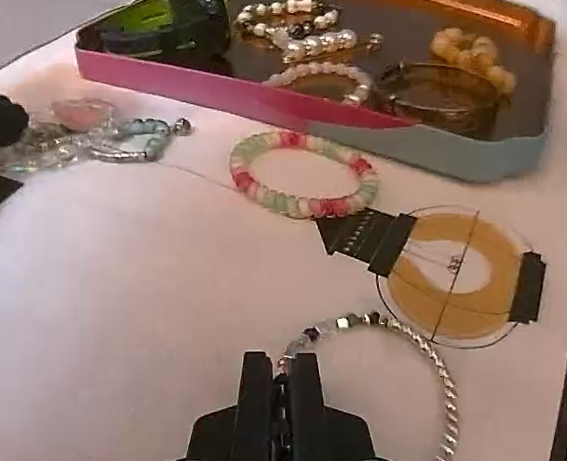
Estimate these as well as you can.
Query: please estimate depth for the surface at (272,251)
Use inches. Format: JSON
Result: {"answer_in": 6.7}
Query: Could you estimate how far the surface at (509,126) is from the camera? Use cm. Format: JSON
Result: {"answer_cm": 23.2}
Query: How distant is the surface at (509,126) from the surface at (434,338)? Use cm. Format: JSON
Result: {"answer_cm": 13.4}
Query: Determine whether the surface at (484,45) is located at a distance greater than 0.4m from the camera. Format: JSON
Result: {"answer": false}
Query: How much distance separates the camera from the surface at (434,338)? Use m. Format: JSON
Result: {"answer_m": 0.144}
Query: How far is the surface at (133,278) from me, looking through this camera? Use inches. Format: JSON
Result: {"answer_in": 6.2}
